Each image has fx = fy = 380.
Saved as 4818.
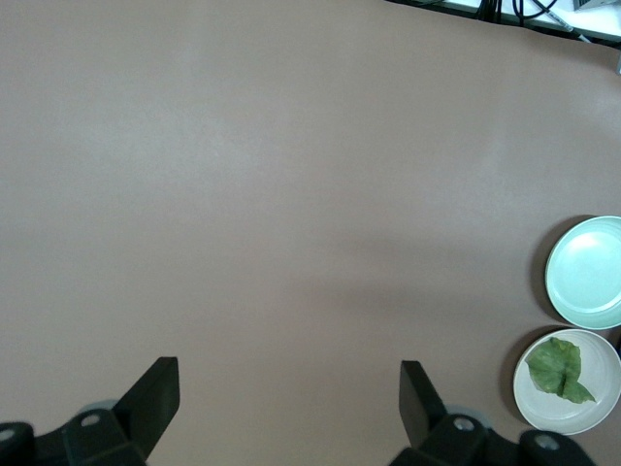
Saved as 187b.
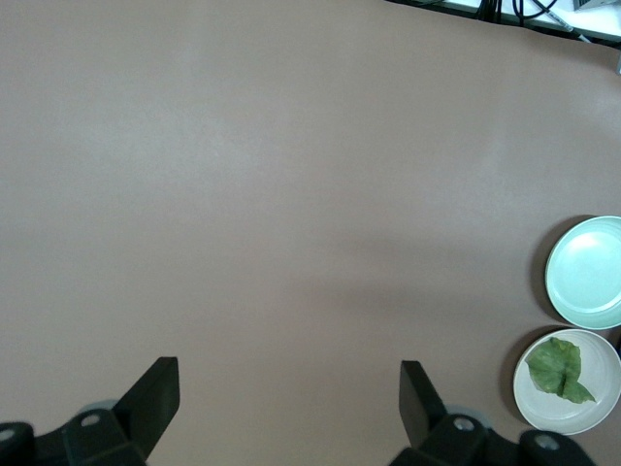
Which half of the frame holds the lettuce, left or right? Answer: right
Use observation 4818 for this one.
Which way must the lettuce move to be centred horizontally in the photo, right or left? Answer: left
